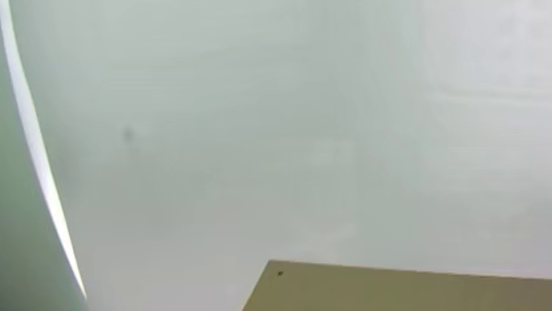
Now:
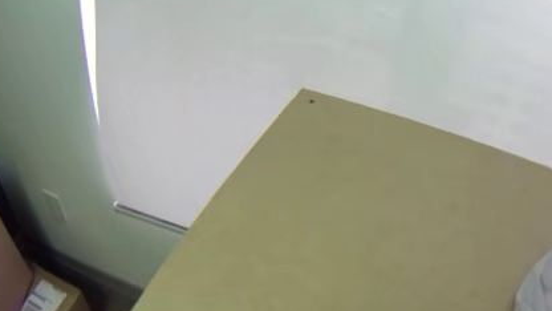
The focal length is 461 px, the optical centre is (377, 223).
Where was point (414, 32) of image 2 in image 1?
[362, 181]
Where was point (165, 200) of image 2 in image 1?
out of view
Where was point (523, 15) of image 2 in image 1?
[464, 134]
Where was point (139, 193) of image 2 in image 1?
out of view
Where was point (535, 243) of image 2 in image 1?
out of view
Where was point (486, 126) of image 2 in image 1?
[459, 254]
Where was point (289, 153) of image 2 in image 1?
out of view
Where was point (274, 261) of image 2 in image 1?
out of view
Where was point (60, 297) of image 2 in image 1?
out of view
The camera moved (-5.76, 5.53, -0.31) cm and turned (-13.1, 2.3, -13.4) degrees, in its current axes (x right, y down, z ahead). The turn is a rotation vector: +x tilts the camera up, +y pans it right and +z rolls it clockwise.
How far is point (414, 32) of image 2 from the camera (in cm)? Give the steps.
In image 1: (362, 181)
Lens distortion: too large to triangulate
Depth ≈ 52.1 cm
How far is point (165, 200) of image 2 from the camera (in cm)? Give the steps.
In image 1: out of view, so can't triangulate
Depth ≈ 84.5 cm
